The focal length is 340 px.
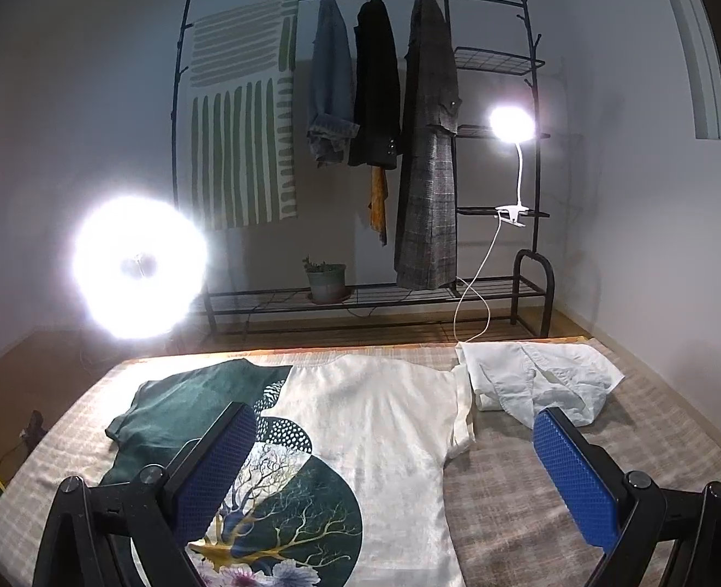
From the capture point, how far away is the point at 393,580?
8.78 inches

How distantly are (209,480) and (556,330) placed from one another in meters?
1.668

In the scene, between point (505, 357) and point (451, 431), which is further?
point (505, 357)

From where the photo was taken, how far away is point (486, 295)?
48.84 inches

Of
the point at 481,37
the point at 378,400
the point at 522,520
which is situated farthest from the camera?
the point at 481,37

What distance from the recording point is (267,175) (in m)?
1.121

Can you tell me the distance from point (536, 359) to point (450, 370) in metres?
0.161

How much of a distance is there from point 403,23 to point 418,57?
0.677 meters

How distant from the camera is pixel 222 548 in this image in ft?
0.843

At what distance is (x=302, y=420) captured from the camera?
1.536ft

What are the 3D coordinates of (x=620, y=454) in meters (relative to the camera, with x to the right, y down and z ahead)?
(0.345, 0.216, 0.311)

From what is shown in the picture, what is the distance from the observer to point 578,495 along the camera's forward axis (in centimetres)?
6.7

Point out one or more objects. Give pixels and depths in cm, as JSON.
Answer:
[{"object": "clip lamp", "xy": [508, 124], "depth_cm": 83.2}, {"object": "crumpled white garment", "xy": [541, 381], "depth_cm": 47.4}, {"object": "beige checked cover", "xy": [518, 510], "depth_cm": 27.8}]

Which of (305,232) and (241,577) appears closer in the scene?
(241,577)

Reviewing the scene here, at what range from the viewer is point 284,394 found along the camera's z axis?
21.08 inches

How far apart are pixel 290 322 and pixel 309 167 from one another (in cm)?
74.4

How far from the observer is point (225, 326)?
1.562 meters

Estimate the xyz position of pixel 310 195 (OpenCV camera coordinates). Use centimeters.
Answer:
(-24.4, -46.3, 154.6)
